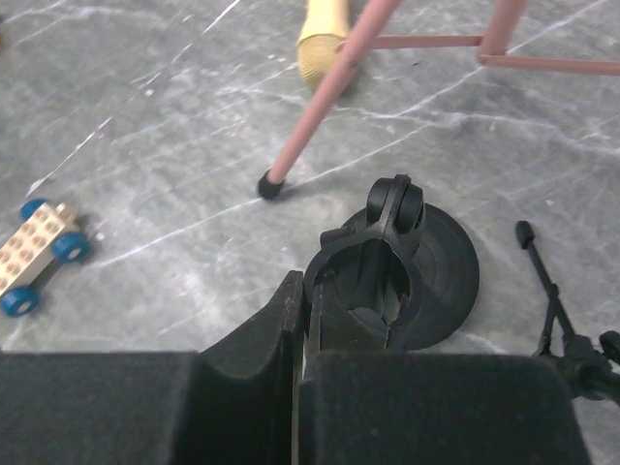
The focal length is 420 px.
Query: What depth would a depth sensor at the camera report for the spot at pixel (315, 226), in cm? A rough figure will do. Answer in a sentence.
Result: The range from the camera to the spot at pixel (315, 226) is 36 centimetres.
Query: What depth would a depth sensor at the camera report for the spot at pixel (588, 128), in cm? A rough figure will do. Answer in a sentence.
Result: The range from the camera to the spot at pixel (588, 128) is 33 centimetres.
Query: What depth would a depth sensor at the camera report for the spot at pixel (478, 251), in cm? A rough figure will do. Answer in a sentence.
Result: The range from the camera to the spot at pixel (478, 251) is 33 centimetres.
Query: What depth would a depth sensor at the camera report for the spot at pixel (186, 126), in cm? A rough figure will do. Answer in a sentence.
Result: The range from the camera to the spot at pixel (186, 126) is 39 centimetres.
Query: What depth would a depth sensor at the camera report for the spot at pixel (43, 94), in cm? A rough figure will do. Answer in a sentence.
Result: The range from the camera to the spot at pixel (43, 94) is 42 centimetres.
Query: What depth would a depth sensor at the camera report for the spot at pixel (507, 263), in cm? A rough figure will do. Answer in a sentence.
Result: The range from the camera to the spot at pixel (507, 263) is 33 centimetres.
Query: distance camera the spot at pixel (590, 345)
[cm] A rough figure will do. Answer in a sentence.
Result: The distance from the camera to the spot at pixel (590, 345) comes out to 23 centimetres.
